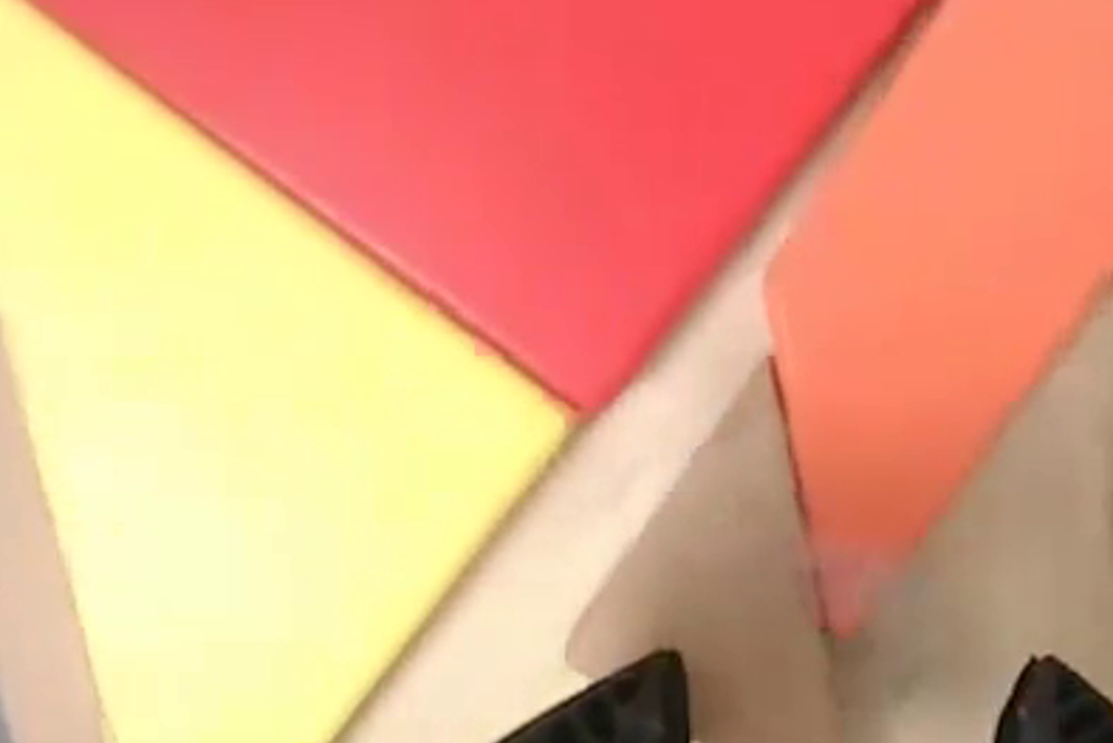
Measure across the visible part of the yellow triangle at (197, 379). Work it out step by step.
Actual span ≈ 4.2 cm
Edge pixels: (28, 425), (443, 314)
Span in the image = sqrt((443 - 28)^2 + (425 - 314)^2) = 430 px
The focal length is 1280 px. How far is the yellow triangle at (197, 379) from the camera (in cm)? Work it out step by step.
Distance = focal length * actual span / span in the image = 1280 * 4.2 / 430 = 12.5 cm
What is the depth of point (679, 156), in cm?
11.6
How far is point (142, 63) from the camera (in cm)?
11.6
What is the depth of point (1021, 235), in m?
0.120
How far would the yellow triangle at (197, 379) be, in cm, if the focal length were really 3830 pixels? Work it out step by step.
Distance = focal length * actual span / span in the image = 3830 * 4.2 / 430 = 37.4 cm
